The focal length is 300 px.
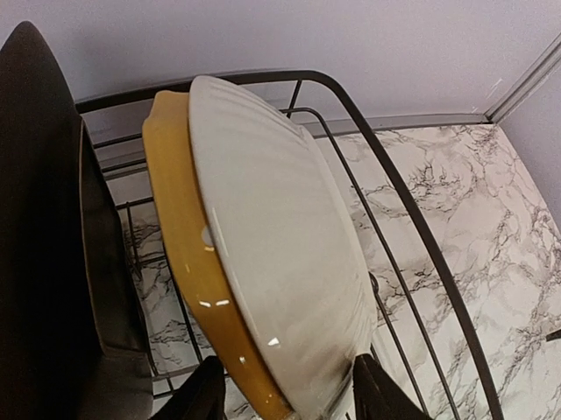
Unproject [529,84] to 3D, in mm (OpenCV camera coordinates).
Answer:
(511, -277, 431)

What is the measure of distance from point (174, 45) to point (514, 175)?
1.935ft

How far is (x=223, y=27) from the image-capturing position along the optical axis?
0.206 metres

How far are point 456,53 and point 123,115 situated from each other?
0.425 meters

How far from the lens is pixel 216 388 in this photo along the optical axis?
0.280 feet

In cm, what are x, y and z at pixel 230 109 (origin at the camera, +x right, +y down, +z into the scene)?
(-1.8, -3.5, 9.3)

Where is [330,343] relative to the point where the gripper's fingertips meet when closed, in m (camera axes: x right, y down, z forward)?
(0.013, -0.013, -0.007)

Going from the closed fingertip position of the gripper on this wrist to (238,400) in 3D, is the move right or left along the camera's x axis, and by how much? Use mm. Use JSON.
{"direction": "left", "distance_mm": 39}

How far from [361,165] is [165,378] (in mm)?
304

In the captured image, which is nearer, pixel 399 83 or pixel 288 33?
pixel 288 33

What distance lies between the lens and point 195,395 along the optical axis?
67mm

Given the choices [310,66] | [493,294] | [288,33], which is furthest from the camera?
[493,294]

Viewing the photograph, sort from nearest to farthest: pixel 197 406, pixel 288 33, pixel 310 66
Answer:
pixel 197 406, pixel 288 33, pixel 310 66

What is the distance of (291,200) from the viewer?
0.093 meters

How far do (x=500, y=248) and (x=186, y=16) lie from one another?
18.60 inches

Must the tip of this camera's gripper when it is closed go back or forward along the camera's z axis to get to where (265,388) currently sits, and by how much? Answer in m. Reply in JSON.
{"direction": "back", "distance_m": 0.022}

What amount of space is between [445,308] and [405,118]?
286 mm

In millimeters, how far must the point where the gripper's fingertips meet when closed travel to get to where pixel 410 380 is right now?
224

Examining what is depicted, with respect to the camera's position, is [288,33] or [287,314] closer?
[287,314]

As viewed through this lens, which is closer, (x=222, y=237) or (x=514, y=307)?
(x=222, y=237)

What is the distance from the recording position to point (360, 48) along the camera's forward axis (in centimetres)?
27.8

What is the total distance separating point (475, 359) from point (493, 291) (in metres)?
0.224

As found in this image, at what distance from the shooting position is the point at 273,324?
2.79 inches

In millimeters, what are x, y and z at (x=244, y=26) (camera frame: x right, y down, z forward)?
(-34, -159, 212)

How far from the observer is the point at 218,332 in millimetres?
67

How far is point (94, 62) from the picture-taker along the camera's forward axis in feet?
0.590

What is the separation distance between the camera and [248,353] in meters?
0.069
